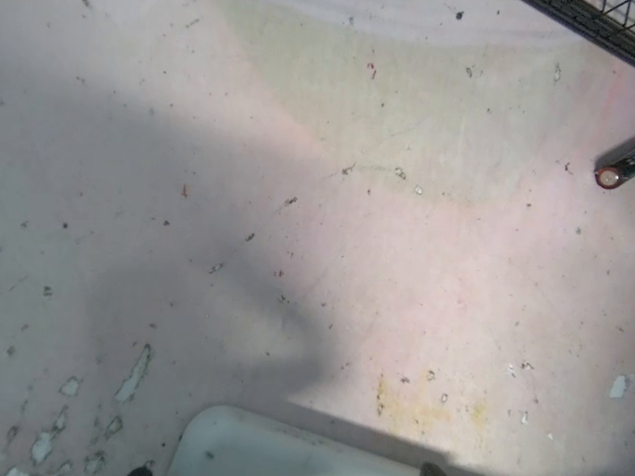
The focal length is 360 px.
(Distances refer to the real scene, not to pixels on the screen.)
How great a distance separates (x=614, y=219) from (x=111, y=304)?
214 millimetres

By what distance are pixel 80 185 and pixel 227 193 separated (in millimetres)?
40

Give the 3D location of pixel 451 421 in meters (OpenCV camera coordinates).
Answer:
(0.051, 0.067, 0.141)

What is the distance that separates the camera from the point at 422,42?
0.468 feet

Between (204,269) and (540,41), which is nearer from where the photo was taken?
(204,269)

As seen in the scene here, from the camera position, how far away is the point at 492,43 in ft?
0.513

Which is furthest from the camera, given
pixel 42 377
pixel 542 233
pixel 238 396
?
pixel 542 233

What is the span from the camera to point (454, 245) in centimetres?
14.5

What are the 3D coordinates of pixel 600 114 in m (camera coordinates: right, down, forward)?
(0.124, -0.050, 0.181)

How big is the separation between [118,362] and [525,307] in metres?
0.155

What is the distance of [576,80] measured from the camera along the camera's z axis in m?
0.176

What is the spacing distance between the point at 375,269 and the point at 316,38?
2.93 inches

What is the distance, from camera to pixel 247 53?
115mm

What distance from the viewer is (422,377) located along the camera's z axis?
13.6cm

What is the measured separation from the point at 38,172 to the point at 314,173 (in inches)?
3.10

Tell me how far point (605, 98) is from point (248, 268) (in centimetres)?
17.8

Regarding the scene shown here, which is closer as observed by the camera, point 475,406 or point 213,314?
point 213,314

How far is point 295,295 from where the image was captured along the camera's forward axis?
0.385 ft

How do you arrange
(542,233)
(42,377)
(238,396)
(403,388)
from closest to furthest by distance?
(42,377)
(238,396)
(403,388)
(542,233)

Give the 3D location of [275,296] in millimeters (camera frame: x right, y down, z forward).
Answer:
(-14, 18, 115)

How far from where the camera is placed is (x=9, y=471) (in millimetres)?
83

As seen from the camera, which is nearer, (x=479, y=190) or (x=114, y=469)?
(x=114, y=469)

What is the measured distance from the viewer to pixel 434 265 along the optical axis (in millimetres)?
141
